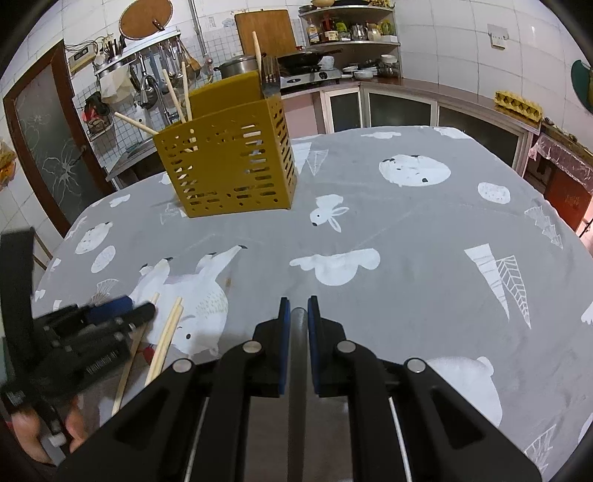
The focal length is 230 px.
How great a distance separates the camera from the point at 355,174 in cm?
29.3

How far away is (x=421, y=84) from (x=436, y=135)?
116.0 cm

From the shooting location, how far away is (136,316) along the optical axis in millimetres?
154

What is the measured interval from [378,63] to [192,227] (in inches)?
75.73

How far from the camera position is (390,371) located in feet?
0.22

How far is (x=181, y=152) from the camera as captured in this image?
0.23 m

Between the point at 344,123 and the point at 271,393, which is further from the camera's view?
the point at 344,123

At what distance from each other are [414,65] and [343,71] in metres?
0.60

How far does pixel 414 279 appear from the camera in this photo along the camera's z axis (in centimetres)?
16.8

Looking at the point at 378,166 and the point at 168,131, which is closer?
the point at 168,131

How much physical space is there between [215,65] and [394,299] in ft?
5.46

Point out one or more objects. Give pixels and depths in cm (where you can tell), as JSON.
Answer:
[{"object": "grey metal utensil handle", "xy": [298, 341]}, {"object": "fork", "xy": [269, 80], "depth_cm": 21.8}, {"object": "yellow perforated utensil holder", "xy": [226, 167], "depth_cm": 23.8}, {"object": "egg carton", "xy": [518, 106]}]

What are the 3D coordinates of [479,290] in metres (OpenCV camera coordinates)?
(0.153, 0.040, 0.143)

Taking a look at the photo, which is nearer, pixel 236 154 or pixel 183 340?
pixel 183 340

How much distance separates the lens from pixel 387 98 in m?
1.08

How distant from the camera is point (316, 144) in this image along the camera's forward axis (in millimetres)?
380

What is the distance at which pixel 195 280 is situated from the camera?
0.688 feet

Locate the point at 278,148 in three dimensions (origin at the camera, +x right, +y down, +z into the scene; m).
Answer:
(-0.020, -0.099, 0.223)
